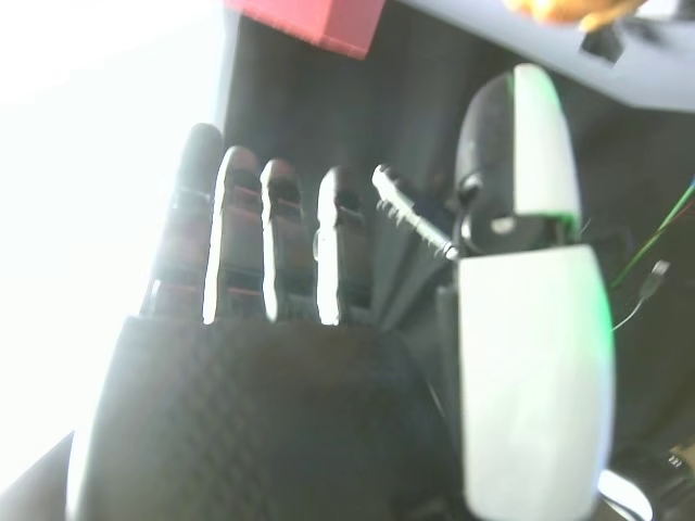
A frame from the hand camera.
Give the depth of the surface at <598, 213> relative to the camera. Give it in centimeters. The surface at <598, 213> sits about 79.4 centimetres away.
